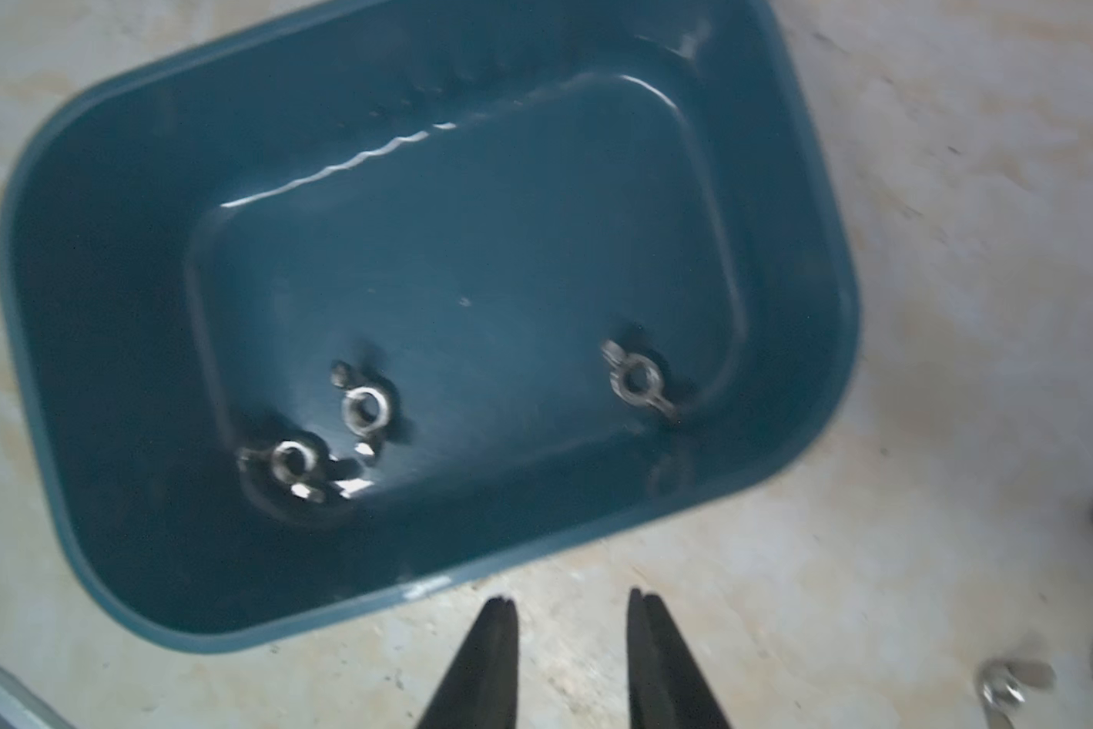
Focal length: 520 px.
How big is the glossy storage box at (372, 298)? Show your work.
True span ≈ 24.4 cm
Endpoints: (27, 414), (820, 149)
Span in the image = √((820 - 27)² + (414 - 149)²) = 836 px
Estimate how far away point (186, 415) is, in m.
0.20
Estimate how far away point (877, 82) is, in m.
0.21
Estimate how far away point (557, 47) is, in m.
0.20
